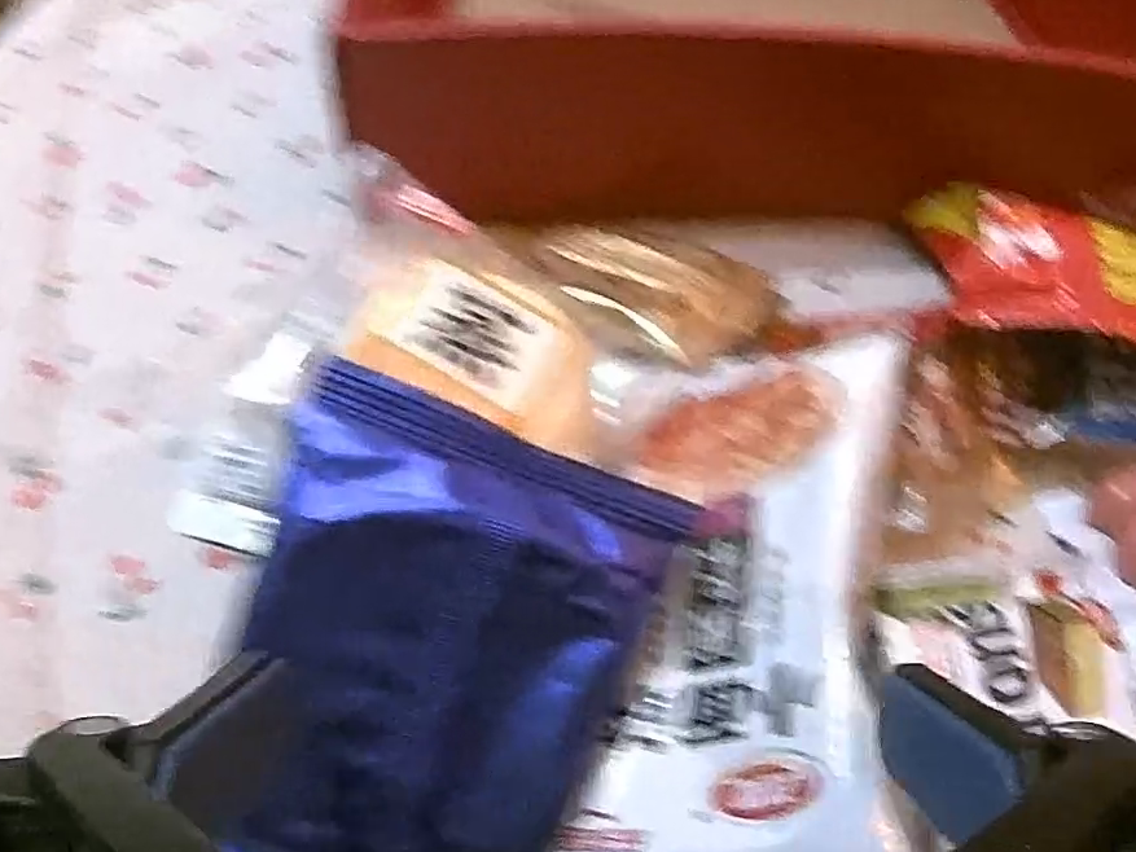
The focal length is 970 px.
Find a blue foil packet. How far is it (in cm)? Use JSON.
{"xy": [461, 585], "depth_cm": 17.3}
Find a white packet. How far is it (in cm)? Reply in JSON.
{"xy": [741, 808], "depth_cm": 16.4}
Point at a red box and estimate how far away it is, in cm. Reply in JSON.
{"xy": [656, 100], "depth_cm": 25.5}
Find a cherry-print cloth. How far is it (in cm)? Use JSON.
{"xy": [115, 188], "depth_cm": 29.9}
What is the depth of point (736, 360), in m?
0.247
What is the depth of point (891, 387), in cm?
20.7
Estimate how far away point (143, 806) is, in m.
0.078
